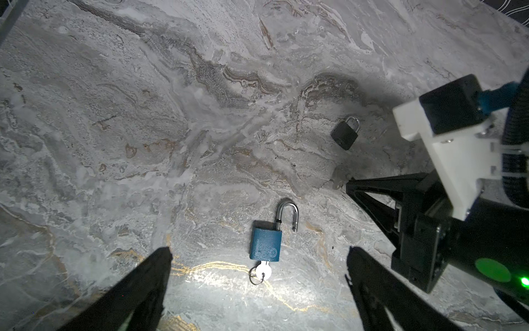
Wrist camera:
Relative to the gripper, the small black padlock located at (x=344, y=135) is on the right.
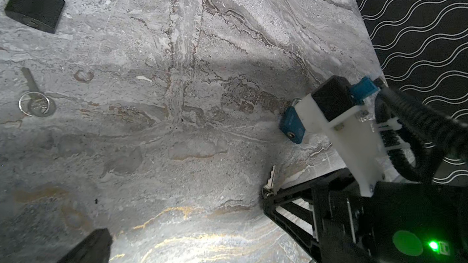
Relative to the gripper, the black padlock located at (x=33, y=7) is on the left.
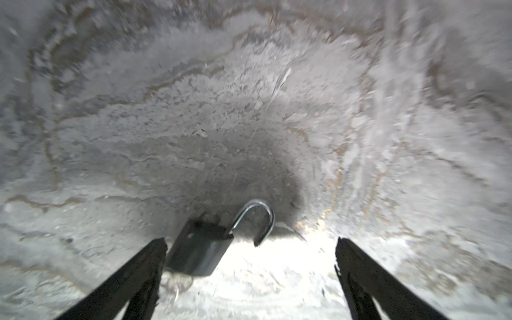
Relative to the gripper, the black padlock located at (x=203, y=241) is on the left.
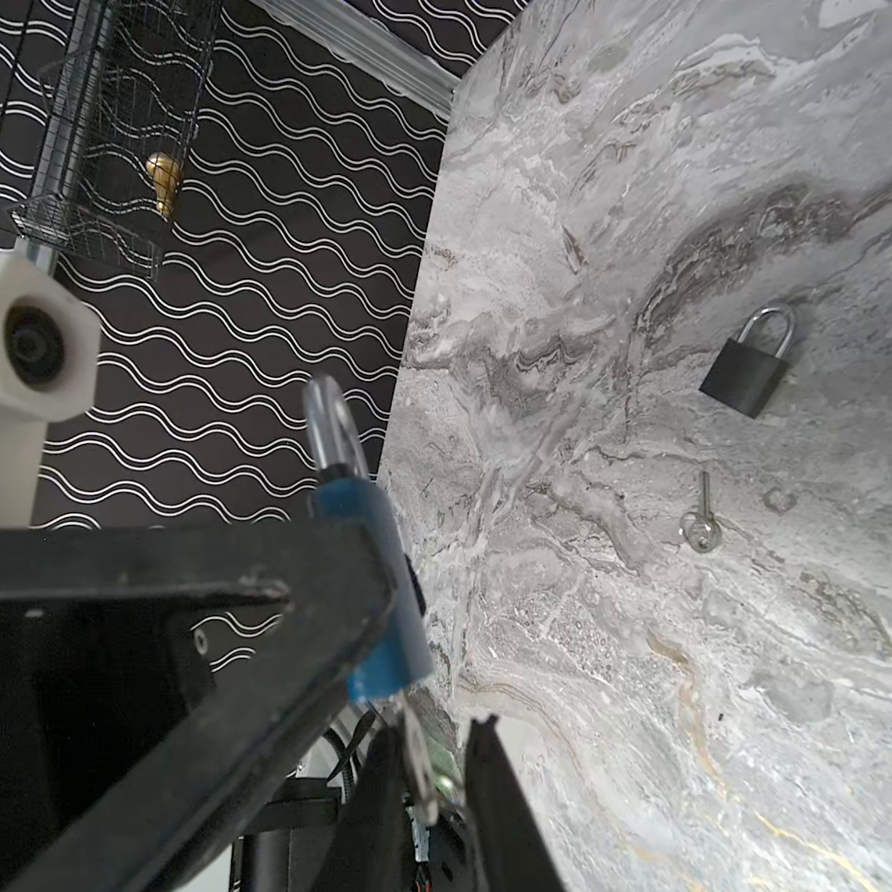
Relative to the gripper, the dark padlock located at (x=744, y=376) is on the right.
